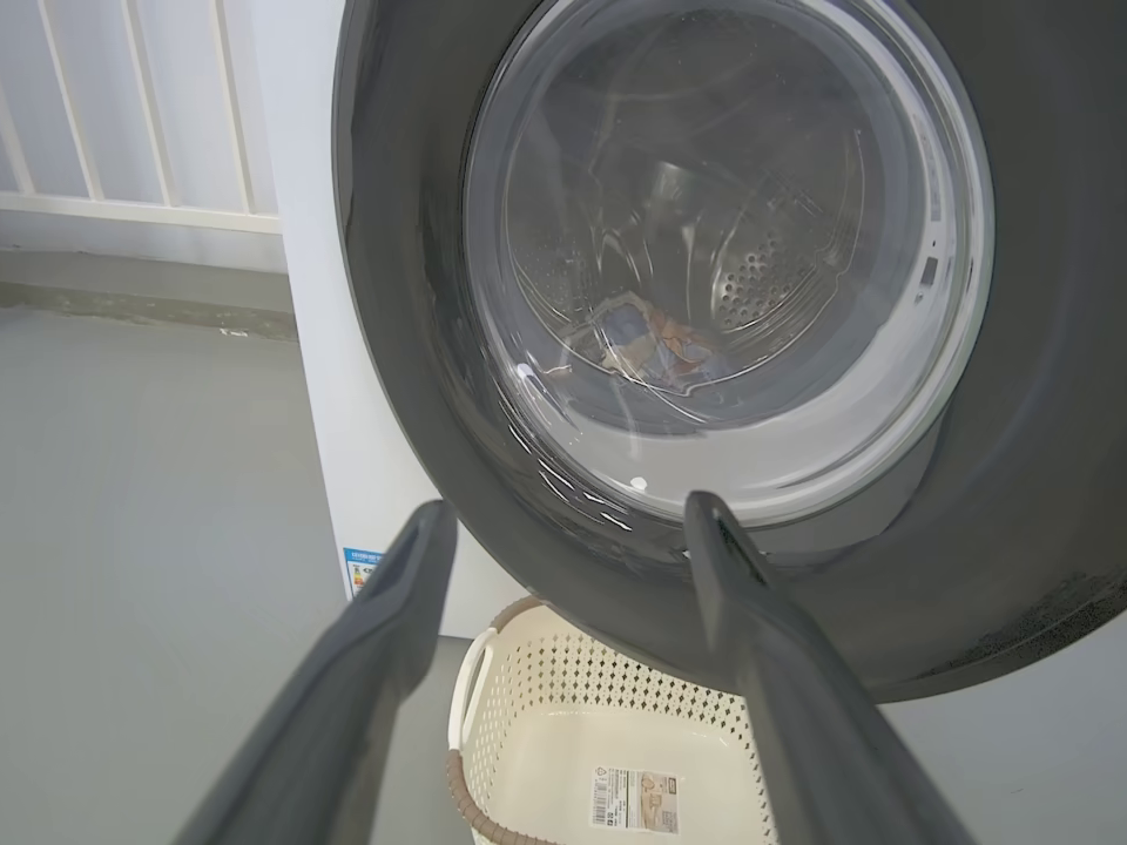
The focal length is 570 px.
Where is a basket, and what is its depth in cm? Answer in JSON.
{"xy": [601, 749], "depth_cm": 52.2}
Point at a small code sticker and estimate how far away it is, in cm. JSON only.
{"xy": [632, 793], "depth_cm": 48.9}
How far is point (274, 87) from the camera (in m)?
0.353
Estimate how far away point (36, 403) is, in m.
0.926
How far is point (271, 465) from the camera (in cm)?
84.0
